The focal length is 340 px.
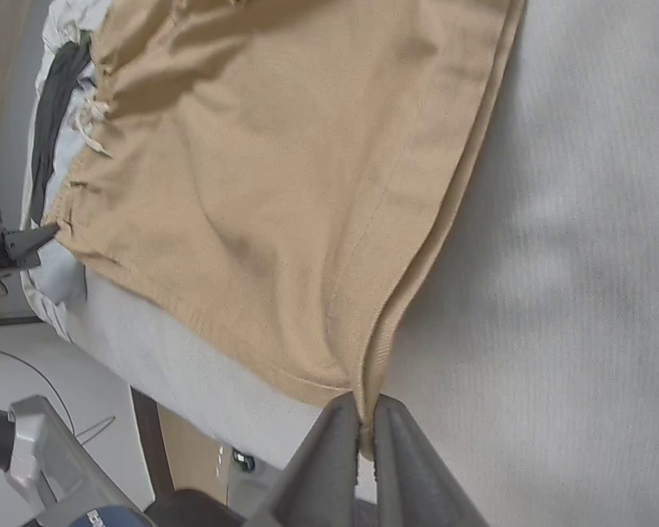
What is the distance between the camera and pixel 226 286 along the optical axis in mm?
208

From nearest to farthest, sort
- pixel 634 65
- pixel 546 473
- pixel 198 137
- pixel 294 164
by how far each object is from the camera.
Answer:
pixel 634 65
pixel 546 473
pixel 294 164
pixel 198 137

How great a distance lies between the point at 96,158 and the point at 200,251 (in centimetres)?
21.7

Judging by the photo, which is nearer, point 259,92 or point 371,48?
point 371,48

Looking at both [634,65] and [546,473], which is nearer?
[634,65]

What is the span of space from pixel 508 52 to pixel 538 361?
0.13 metres

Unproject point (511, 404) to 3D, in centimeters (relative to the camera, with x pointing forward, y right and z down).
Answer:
(13.2, 7.8, 6.4)

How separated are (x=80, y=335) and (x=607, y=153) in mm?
652

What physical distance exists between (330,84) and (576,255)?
0.14m

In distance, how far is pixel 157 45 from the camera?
245 millimetres

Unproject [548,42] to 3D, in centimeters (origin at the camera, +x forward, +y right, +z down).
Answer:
(10.4, 8.9, -8.9)

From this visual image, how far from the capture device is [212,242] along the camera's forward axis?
21.7cm

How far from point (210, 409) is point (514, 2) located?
33.3 centimetres

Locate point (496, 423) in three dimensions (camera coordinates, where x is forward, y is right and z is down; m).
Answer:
(0.137, 0.073, 0.074)

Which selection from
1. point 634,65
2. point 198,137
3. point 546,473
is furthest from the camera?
point 198,137

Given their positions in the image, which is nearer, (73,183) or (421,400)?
(421,400)

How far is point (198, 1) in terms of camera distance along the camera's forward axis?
198 mm

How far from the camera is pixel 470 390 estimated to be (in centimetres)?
14.3

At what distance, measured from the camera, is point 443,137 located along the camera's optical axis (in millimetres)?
117

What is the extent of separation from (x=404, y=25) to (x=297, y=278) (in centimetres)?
13.1

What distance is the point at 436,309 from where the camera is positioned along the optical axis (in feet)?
0.49

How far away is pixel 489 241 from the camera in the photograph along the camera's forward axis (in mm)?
132

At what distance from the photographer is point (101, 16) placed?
392mm
